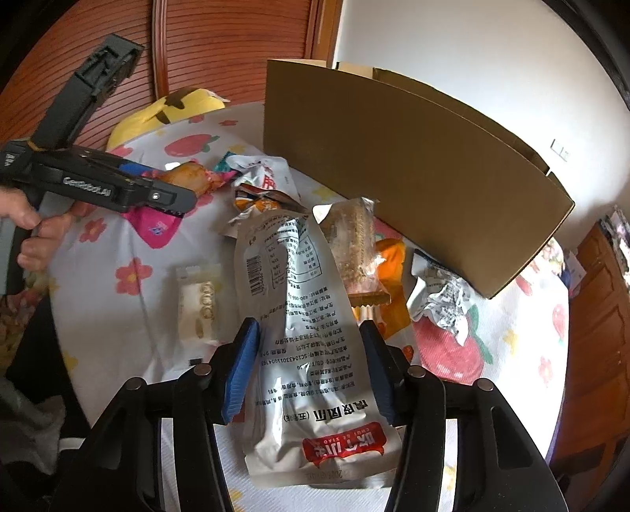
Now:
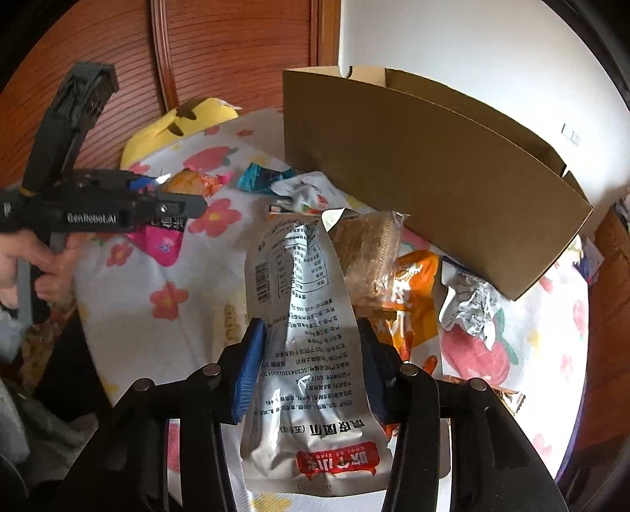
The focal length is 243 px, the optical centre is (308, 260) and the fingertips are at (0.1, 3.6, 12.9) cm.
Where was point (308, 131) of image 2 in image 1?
[288, 120]
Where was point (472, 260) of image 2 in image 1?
[446, 256]
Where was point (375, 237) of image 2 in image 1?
[350, 223]
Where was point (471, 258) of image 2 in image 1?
[445, 253]
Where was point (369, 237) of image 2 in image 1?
[343, 224]
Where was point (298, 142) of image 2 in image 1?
[278, 132]
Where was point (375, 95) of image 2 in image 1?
[361, 88]
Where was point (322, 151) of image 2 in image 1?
[300, 141]
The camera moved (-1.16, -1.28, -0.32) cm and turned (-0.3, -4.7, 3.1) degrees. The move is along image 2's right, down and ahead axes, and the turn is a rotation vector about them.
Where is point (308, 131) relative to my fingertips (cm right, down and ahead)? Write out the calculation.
Same point in image 1: (288, 120)
Lens distortion: too large to triangulate
Estimated depth ≈ 23.0 cm
Right of the camera ≈ 0.0 cm
Down from the camera ≈ -13.6 cm
Offset = (right, down, depth) - fingertips = (0.0, -13.6, 23.0) - (0.1, 3.6, 12.9) = (-0.1, -17.2, 10.1) cm
Between the fingers? no
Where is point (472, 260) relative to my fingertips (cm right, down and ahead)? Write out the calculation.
Same point in image 1: (446, 256)
Lens distortion: too large to triangulate
Estimated depth ≈ 18.5 cm
Right of the camera ≈ 14.9 cm
Down from the camera ≈ 0.0 cm
Offset = (right, down, depth) - fingertips = (14.9, 0.0, 18.5) - (0.1, 3.6, 12.9) = (14.8, -3.6, 5.6) cm
Between the fingers? no
